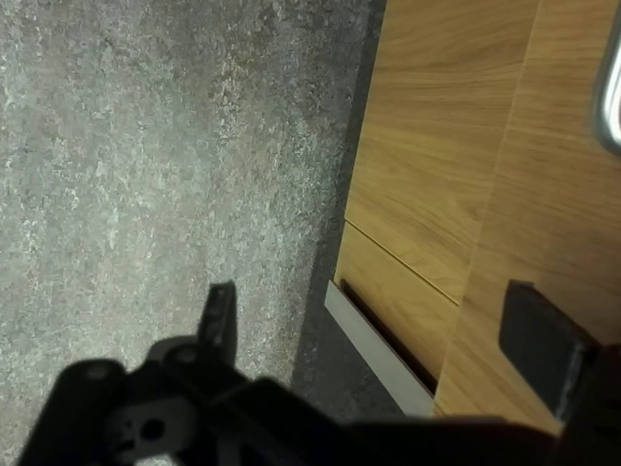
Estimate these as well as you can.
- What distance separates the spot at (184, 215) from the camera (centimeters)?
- From the lens, the spot at (184, 215) is about 87.6 centimeters away.
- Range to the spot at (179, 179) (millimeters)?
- The spot at (179, 179) lies at roughly 858 millimeters from the camera.
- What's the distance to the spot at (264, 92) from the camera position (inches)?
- From the lens, the spot at (264, 92) is about 33.8 inches away.
